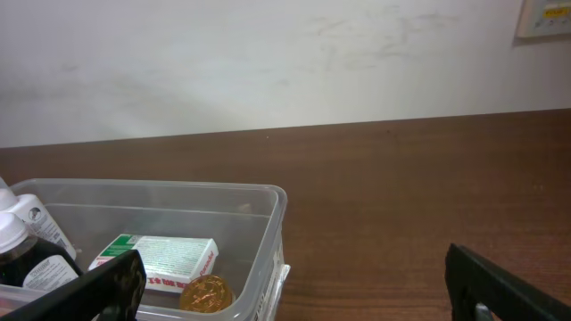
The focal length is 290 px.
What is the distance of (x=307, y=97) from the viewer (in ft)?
1.963

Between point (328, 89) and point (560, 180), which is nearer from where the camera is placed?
point (560, 180)

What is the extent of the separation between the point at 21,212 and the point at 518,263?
1.623ft

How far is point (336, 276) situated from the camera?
291 millimetres

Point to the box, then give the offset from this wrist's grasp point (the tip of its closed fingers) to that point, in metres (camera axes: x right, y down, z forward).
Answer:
(165, 254), offset (-0.120, 0.063, 0.201)

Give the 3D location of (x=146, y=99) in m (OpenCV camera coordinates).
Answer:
(-0.300, -0.132, 0.635)

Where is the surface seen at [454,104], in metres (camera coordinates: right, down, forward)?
(0.340, -0.108, 0.570)

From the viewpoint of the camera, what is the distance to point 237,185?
0.897 ft

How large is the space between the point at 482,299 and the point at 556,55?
649 millimetres

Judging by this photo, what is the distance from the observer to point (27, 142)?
729 millimetres

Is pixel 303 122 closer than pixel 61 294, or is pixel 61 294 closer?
pixel 61 294

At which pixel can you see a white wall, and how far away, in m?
[285, 61], 0.568 m

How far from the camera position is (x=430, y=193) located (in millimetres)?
385

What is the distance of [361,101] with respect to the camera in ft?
1.933

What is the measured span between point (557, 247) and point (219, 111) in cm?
57.2

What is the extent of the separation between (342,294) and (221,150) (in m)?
0.380

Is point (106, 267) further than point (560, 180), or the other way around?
point (560, 180)

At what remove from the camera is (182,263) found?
28.5cm

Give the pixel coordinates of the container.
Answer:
(267, 222)

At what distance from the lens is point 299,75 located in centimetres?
57.8
